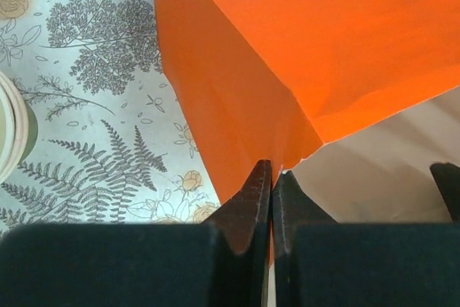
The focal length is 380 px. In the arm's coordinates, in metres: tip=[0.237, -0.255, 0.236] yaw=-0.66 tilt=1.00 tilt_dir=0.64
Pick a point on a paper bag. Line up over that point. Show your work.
Paper bag: at (334, 21)
Where the gripper would land: (182, 152)
Gap right in the picture ≈ 0.028 m
Gap up in the picture ≈ 0.060 m
Picture right, in the arm's axes = (cos(yaw), sin(yaw)) = (cos(-0.66), sin(-0.66)) = (0.790, -0.613)
Picture up, in the arm's axes = (-sin(yaw), cos(yaw)) = (0.613, 0.790)
Move = gap right × picture right + gap up × picture up = 0.028 × (0.790, -0.613) + 0.060 × (0.613, 0.790) = (0.059, 0.030) m
Goal = tip + move = (0.237, -0.255) + (0.059, 0.030) = (0.296, -0.225) m
Distance to move = √(0.059² + 0.030²) = 0.066 m
Lined up before moving (within 0.02 m)? 0.066 ≥ 0.02, so no
